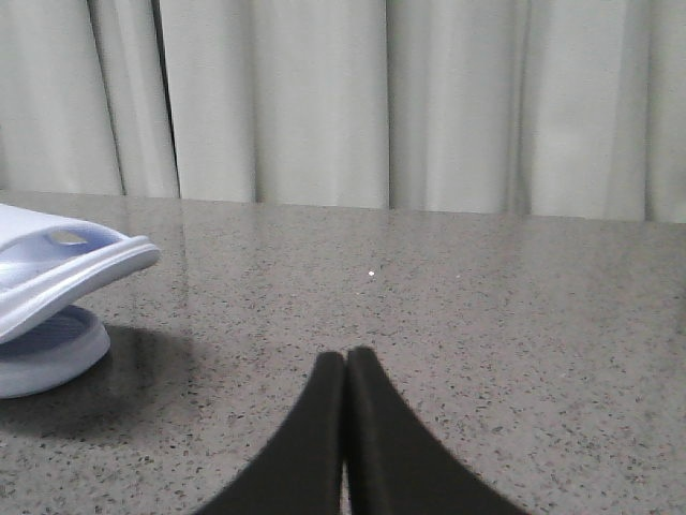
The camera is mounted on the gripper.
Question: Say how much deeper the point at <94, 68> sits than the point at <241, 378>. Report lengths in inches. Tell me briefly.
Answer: In this image, the point at <94, 68> is behind the point at <241, 378> by roughly 13.3 in.

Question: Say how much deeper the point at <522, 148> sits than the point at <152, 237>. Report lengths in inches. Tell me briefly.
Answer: In this image, the point at <522, 148> is behind the point at <152, 237> by roughly 3.8 in.

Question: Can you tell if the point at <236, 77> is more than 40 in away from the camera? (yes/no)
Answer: No

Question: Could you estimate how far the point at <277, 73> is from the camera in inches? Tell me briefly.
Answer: The range from the camera to the point at <277, 73> is 24.7 in.

